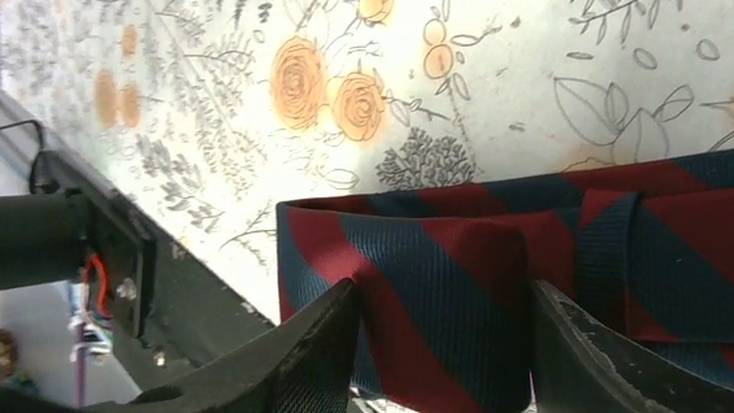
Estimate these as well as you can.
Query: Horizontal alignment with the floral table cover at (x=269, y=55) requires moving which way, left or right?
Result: Left
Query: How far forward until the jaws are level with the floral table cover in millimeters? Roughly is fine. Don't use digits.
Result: One hundred thirty-eight millimetres
